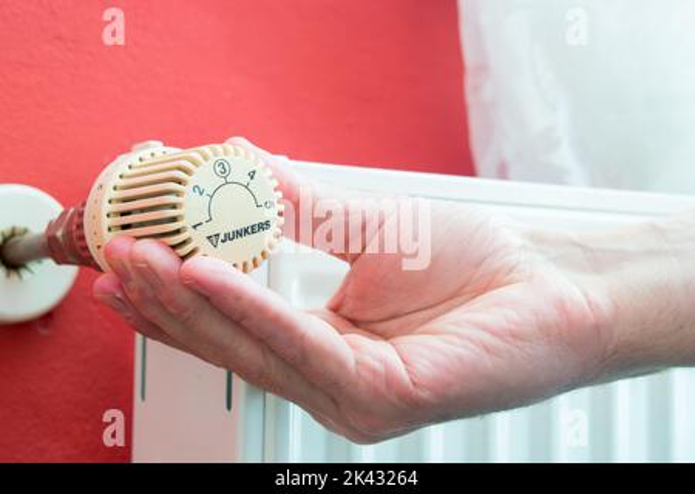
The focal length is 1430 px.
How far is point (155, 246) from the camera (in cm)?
50.9
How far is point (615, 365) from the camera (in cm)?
62.5
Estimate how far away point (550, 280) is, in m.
0.624
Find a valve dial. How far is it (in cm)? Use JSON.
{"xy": [189, 203], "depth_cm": 51.1}
